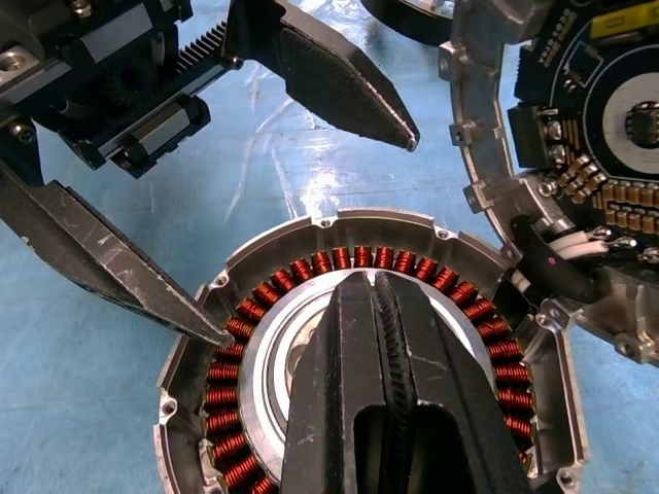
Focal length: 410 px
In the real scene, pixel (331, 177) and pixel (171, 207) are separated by 2.9 inches, point to point.
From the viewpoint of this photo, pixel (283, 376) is 4.0 inches away.
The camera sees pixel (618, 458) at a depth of 4.5 inches.
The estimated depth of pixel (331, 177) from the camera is 7.5 inches.
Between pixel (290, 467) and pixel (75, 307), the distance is 5.4 inches.
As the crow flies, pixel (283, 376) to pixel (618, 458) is 3.8 inches.
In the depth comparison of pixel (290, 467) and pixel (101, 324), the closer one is pixel (290, 467).
